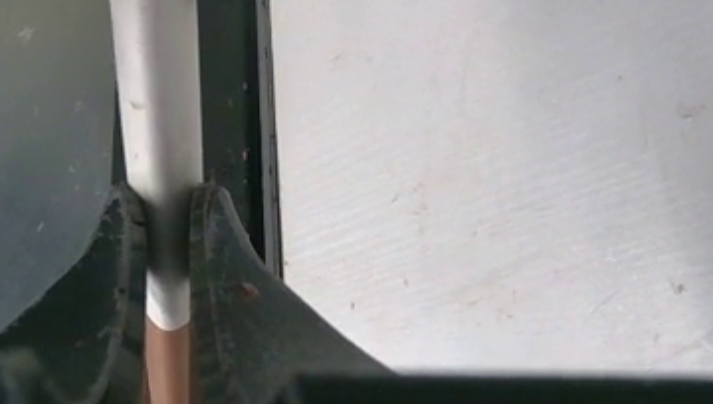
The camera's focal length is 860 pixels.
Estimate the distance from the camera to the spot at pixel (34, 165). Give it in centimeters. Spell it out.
Sixty-two centimetres
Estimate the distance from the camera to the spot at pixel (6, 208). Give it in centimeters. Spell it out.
Sixty-four centimetres
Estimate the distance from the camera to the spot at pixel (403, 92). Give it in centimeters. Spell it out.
Thirty-eight centimetres
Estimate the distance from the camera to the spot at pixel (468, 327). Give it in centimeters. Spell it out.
Thirty-four centimetres
